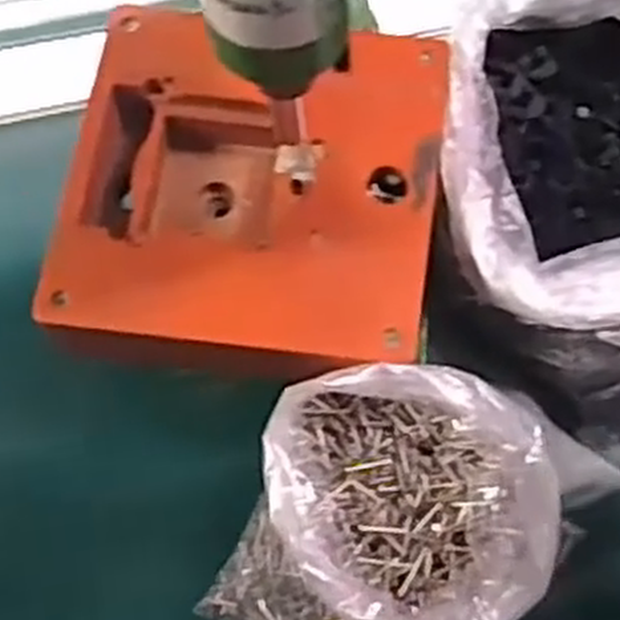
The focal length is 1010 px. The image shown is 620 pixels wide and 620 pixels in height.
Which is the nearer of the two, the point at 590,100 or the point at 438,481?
the point at 438,481

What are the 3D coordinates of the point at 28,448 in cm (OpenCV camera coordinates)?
(-12.1, 6.0, 45.0)

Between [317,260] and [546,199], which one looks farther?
[546,199]

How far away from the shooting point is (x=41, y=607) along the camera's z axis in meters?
0.429

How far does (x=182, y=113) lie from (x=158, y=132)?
0.043 feet

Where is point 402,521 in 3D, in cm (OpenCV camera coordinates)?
(3.6, 8.1, 38.6)

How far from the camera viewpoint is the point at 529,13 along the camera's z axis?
46.7 cm

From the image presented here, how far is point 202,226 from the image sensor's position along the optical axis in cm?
46.0

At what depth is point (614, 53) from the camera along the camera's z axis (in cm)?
49.0

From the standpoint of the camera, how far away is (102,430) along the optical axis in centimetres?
44.9

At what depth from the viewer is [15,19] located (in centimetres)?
55.4

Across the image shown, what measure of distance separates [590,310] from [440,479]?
96 mm

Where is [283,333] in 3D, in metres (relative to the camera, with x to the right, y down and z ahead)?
(-0.010, 0.010, 0.403)

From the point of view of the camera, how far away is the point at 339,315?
0.400 meters

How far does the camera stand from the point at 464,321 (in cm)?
45.9

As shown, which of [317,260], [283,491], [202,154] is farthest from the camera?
[202,154]

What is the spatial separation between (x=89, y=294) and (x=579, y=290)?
0.656 feet

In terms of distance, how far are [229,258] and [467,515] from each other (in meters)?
0.140

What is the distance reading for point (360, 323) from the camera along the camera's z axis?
397mm

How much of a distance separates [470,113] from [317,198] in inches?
3.23

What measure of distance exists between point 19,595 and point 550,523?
22.2 cm

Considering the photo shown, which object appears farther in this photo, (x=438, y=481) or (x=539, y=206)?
(x=539, y=206)

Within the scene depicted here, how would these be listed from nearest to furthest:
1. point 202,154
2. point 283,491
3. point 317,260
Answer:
point 283,491 → point 317,260 → point 202,154
